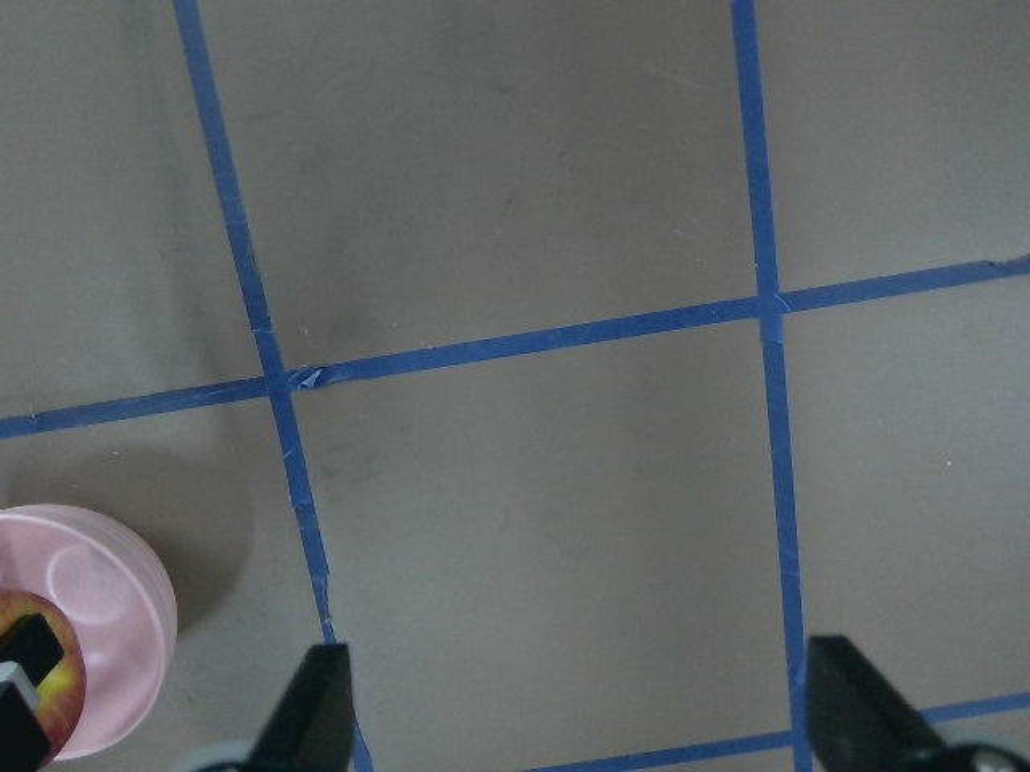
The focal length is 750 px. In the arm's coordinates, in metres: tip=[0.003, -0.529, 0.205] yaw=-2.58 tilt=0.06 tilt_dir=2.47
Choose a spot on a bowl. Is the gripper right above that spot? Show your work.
Bowl: at (95, 620)
Where the gripper would land: (538, 443)
Error right in the picture ≈ -0.225 m
Error up in the picture ≈ -0.087 m
Picture right, in the arm's axes = (cos(yaw), sin(yaw)) = (cos(-2.58), sin(-2.58)) = (-0.846, -0.533)
Picture up, in the arm's axes = (-sin(yaw), cos(yaw)) = (0.533, -0.846)
Move = error right × picture right + error up × picture up = -0.225 × (-0.846, -0.533) + (-0.087) × (0.533, -0.846) = (0.144, 0.194) m
Goal = tip + move = (0.003, -0.529) + (0.144, 0.194) = (0.147, -0.335) m
Distance to move = √(0.144² + 0.194²) = 0.242 m
Lined up (within 0.02 m)? 0.242 ≥ 0.02, so no
